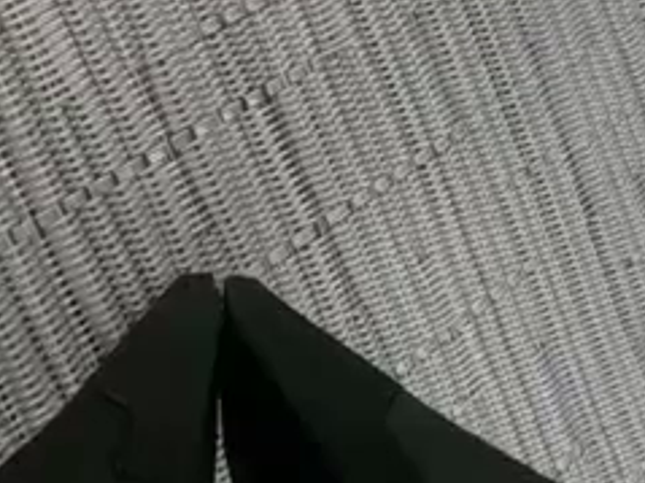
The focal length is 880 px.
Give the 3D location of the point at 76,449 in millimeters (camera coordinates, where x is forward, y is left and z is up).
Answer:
(63, 18, -15)

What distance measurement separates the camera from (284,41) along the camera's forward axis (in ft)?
0.414

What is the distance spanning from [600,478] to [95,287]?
0.097 metres

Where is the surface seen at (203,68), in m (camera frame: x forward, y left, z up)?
(0.119, 0.016, 0.024)

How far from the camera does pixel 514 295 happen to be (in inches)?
6.01

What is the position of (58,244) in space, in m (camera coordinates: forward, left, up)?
(0.108, 0.033, -0.001)

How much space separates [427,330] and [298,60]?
0.046 metres

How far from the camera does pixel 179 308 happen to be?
9.5cm

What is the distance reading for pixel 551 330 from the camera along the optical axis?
0.157 metres

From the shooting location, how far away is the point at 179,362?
0.261 feet

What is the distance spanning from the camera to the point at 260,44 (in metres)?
0.124

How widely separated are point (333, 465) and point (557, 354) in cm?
10.0

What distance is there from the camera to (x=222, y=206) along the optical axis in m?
0.122

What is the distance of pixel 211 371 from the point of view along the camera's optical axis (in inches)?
3.17

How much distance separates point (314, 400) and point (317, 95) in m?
0.065

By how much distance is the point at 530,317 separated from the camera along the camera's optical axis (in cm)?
15.5
